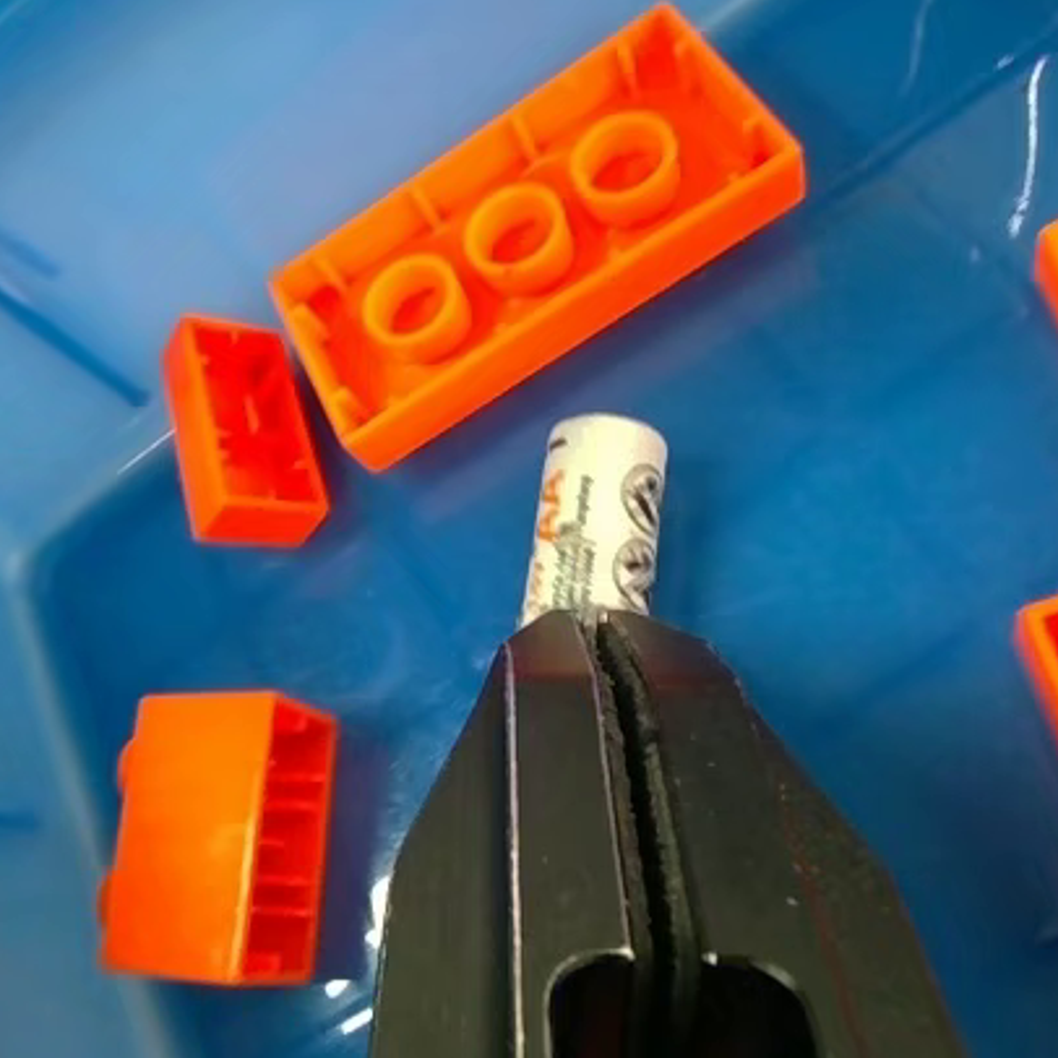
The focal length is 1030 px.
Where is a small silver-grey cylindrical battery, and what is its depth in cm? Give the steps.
Pixel: (595, 527)
Edges: (537, 516), (658, 535)
Size in the image = √((658 - 537)² + (535 - 516)²) = 122 px
Real size ≈ 1.4 cm
Depth = focal length · real size / size in the image = 1030 · 1.4 / 122 = 11.8 cm
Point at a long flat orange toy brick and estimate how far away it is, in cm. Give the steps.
Pixel: (538, 225)
Edges: (319, 390), (747, 88)
Size in the image = √((747 - 319)² + (390 - 88)²) = 524 px
Real size ≈ 6.3 cm
Depth = focal length · real size / size in the image = 1030 · 6.3 / 524 = 12.4 cm
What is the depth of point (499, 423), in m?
0.136
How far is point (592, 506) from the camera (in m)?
0.112
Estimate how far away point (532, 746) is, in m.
0.072
